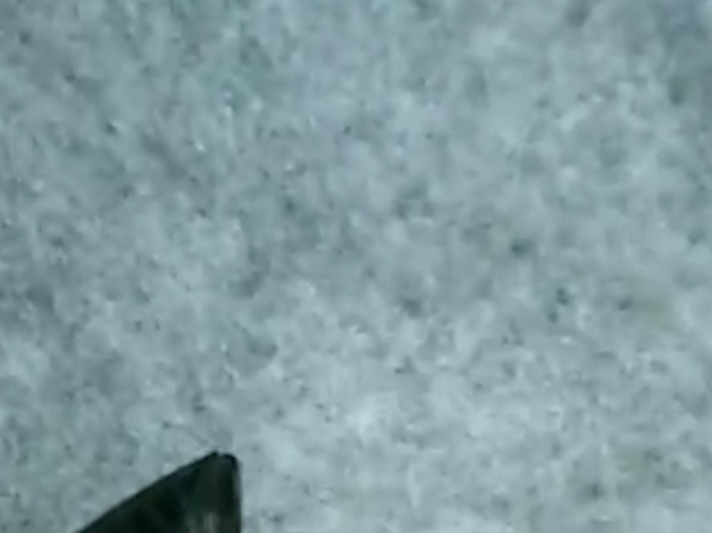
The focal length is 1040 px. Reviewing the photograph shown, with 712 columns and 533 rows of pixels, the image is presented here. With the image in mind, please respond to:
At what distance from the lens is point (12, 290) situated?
13.6 cm

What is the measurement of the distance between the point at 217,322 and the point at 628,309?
0.053 metres

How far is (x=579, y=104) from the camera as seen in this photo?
12.1 centimetres

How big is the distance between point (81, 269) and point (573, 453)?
70 mm

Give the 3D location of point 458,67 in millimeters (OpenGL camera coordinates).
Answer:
(12, 23, -120)

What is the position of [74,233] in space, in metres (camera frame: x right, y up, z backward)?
(-0.036, 0.004, -0.132)

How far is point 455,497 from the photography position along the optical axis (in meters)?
0.148

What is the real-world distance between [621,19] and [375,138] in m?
0.030

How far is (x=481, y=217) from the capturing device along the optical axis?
128 millimetres

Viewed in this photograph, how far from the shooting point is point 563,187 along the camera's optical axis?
125 millimetres

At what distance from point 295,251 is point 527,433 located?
0.134 ft

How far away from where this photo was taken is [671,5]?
0.379 feet

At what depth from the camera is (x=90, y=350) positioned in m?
0.140

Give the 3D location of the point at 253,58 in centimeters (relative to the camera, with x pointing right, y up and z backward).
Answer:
(-1.2, 2.4, -12.1)

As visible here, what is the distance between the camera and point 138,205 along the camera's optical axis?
130 millimetres

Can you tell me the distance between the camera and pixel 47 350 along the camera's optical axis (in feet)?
0.459

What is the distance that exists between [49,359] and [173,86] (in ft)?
0.141

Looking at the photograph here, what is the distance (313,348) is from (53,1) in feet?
0.174
